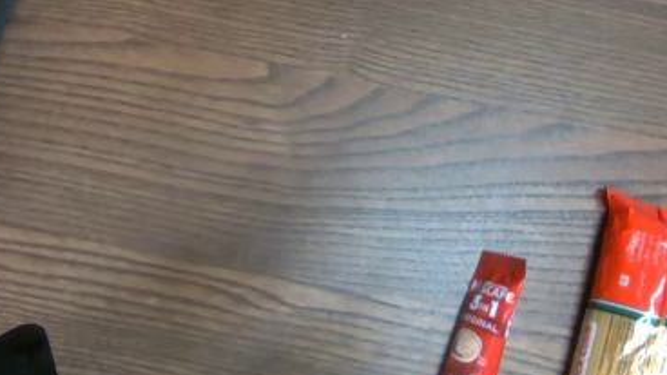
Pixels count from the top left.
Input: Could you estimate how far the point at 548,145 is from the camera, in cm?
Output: approx. 35 cm
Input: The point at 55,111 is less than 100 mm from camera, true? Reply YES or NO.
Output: NO
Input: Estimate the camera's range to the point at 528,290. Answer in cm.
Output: approx. 33 cm
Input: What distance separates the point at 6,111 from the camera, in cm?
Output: approx. 34 cm
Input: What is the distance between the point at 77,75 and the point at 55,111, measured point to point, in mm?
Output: approx. 25 mm
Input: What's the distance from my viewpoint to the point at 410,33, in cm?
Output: approx. 36 cm
